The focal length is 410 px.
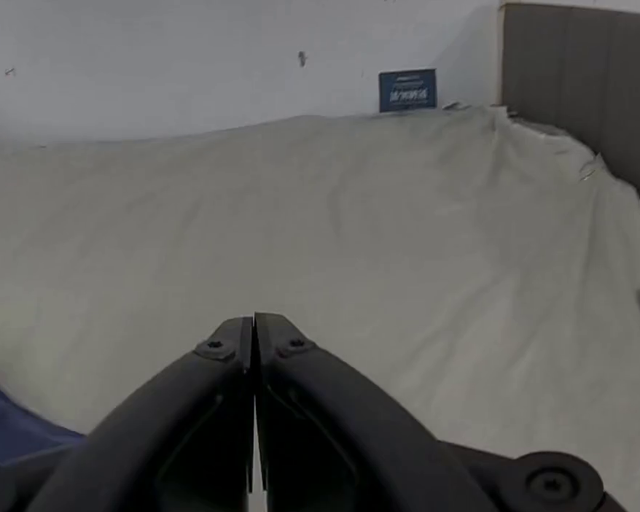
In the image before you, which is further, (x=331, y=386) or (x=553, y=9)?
(x=553, y=9)

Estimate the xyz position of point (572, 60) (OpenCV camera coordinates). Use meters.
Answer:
(0.539, -0.356, 0.695)

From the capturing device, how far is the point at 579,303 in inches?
17.24

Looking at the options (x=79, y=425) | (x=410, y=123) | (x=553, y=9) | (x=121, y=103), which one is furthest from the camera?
(x=121, y=103)

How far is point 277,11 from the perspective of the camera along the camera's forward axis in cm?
99.3

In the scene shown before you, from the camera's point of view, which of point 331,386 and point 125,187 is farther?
point 125,187

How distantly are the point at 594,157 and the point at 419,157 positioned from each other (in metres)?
0.35

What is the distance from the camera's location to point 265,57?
3.493ft

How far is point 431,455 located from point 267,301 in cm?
45.1

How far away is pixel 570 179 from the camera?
656mm

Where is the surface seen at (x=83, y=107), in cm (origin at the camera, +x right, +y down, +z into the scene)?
(-74.7, -43.8, 109.7)

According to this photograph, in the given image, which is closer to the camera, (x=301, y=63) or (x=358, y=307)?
(x=358, y=307)

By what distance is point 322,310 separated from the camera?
49.0 centimetres

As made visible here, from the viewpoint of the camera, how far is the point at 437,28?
105.0cm

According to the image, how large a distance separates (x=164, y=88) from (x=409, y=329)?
1014mm

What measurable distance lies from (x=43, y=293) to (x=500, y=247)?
63.2cm

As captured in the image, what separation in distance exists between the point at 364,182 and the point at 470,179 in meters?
0.19

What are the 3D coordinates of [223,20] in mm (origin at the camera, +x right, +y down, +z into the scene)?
(-262, -647, 992)

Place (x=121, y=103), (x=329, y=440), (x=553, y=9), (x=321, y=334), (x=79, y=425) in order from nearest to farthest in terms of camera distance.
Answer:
(x=329, y=440) → (x=79, y=425) → (x=321, y=334) → (x=553, y=9) → (x=121, y=103)

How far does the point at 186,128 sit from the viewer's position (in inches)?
45.70

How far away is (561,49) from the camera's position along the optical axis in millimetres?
723

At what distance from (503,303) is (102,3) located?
1.23 meters

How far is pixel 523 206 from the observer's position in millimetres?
616
